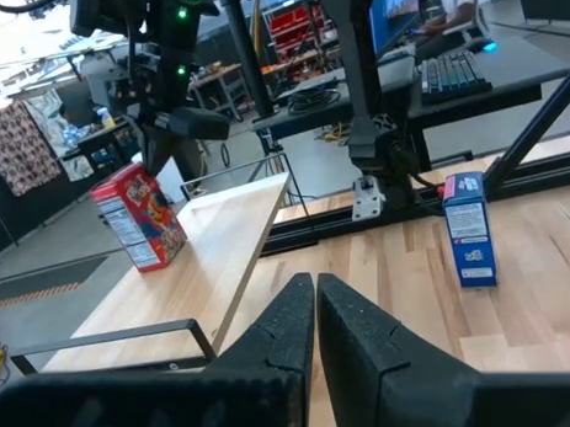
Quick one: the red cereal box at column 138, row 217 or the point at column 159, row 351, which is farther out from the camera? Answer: red cereal box at column 138, row 217
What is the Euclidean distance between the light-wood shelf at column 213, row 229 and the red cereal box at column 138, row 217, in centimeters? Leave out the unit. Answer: 11.1
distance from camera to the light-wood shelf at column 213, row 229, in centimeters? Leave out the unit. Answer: 55.3
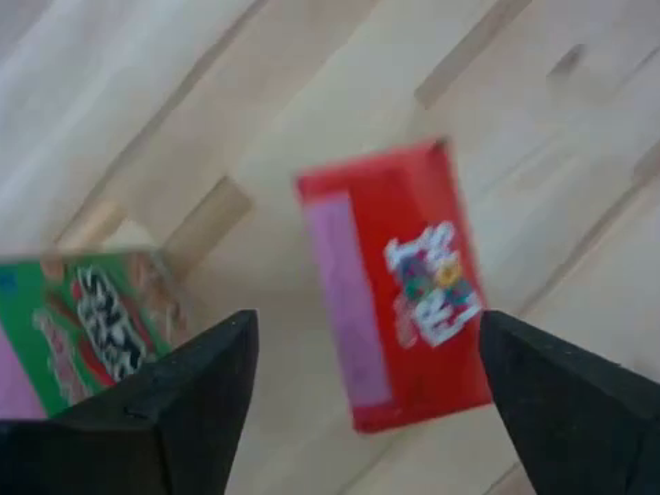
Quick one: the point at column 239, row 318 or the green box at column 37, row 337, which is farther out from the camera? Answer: green box at column 37, row 337
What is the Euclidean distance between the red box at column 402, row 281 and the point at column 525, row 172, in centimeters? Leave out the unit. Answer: 15.1
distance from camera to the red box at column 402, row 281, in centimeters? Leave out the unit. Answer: 11.7
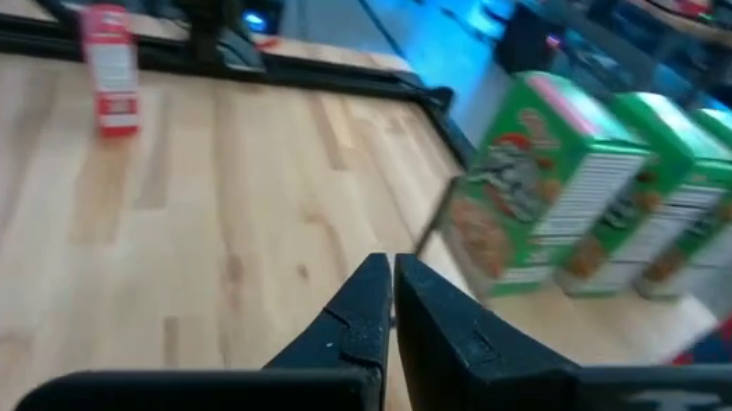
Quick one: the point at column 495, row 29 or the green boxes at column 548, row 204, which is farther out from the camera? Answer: point at column 495, row 29
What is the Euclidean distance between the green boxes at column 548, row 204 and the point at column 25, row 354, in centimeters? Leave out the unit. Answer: 36.5
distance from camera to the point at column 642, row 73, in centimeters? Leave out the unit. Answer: 325.6
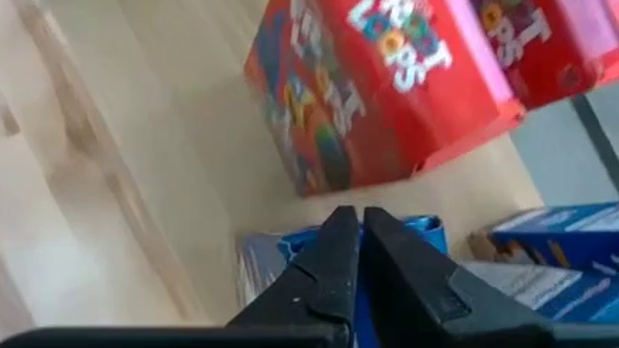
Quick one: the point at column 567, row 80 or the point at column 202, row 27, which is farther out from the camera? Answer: point at column 202, row 27
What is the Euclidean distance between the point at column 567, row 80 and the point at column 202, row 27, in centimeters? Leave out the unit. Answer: 16.7
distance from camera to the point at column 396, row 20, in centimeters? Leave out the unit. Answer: 11.9
